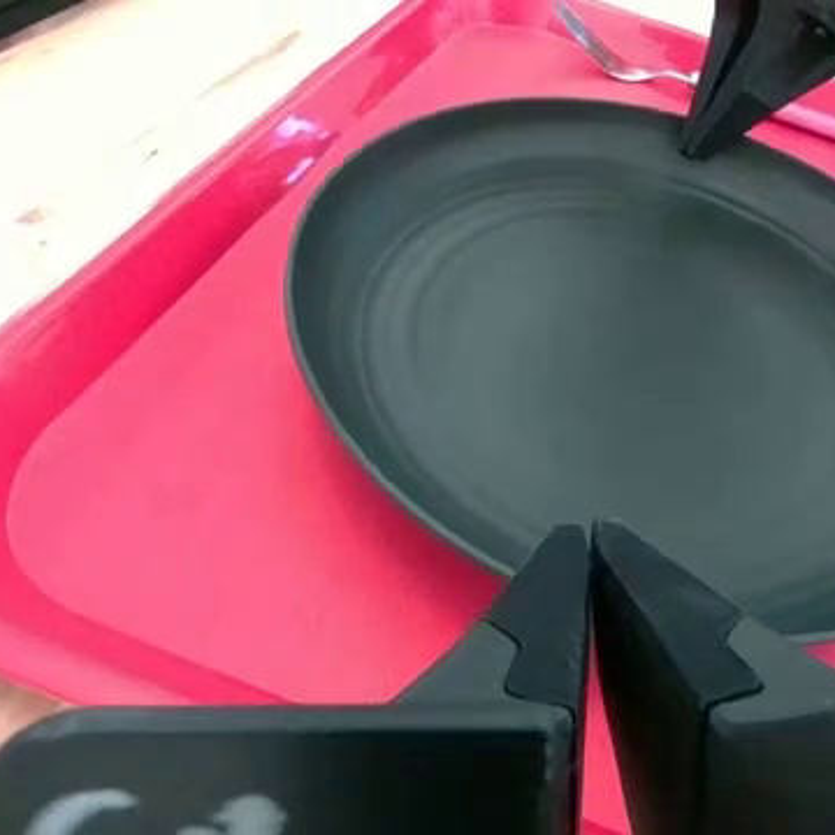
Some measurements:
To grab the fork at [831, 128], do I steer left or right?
Right.

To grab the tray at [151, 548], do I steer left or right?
Left.

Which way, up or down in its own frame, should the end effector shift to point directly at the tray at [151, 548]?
Down.

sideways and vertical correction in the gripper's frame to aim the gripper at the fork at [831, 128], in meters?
Right by 0.167m and up by 0.069m.

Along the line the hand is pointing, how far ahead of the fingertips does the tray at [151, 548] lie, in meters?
0.083m.

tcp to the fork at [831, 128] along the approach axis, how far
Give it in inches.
14.2in.

